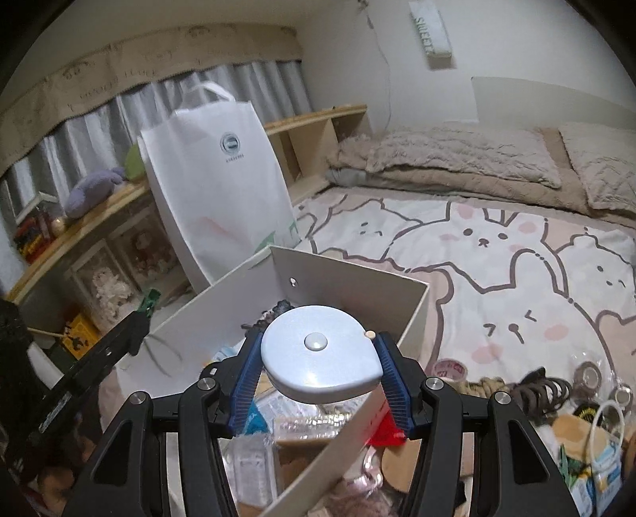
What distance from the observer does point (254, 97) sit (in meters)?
0.886

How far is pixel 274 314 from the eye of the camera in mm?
377

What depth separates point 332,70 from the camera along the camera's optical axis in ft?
3.201

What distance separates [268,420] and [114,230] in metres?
0.584

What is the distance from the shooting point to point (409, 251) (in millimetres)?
478

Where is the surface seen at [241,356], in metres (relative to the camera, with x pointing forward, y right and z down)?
(0.094, -0.033, 0.034)

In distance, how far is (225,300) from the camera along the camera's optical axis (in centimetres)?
34.8

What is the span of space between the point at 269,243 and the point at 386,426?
40.7cm

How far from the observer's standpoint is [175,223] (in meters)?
0.361

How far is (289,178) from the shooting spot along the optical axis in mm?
1102

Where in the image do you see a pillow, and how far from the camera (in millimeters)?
(477,159), 578 millimeters

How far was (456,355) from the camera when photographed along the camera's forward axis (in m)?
0.273

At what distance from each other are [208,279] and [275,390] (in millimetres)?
251

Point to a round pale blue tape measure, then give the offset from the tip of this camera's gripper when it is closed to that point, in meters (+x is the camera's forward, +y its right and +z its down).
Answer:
(320, 354), offset (-0.026, -0.001, -0.001)

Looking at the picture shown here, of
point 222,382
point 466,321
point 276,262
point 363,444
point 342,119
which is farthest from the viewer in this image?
point 342,119

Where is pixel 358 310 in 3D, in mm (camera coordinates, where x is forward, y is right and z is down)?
(338, 53, 51)

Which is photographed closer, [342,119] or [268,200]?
[268,200]

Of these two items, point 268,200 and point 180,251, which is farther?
point 268,200

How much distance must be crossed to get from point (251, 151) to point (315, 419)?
0.456 meters
